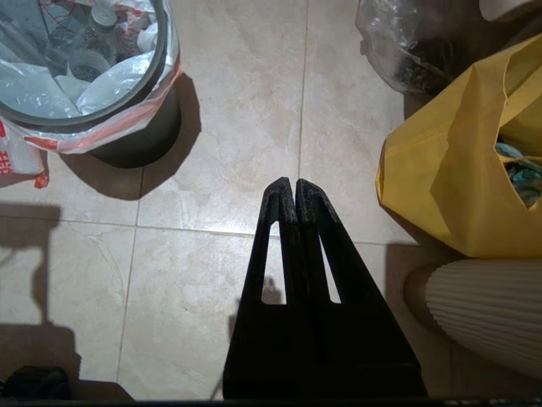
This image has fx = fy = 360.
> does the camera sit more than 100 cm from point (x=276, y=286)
no
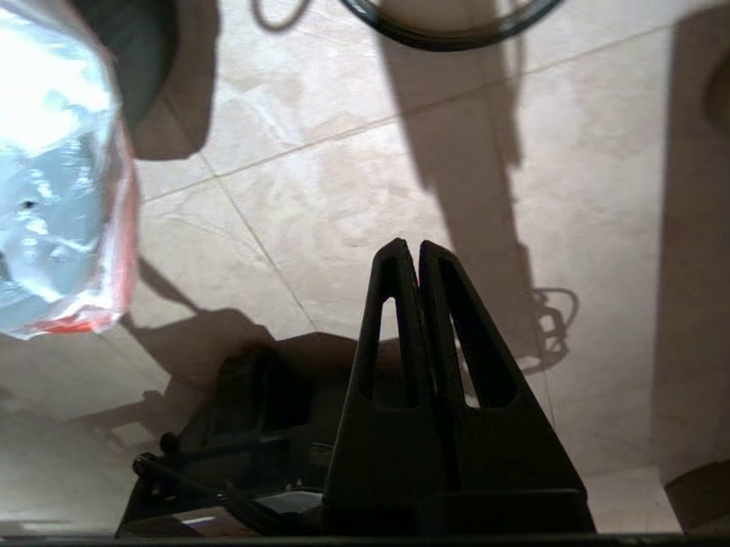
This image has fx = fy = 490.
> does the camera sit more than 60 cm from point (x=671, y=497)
yes
